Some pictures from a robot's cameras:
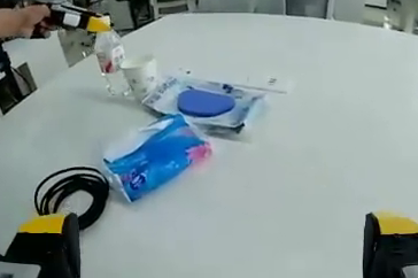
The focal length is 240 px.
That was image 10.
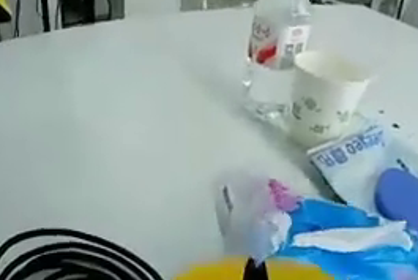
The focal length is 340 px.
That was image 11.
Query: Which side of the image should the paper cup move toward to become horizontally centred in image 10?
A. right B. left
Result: A
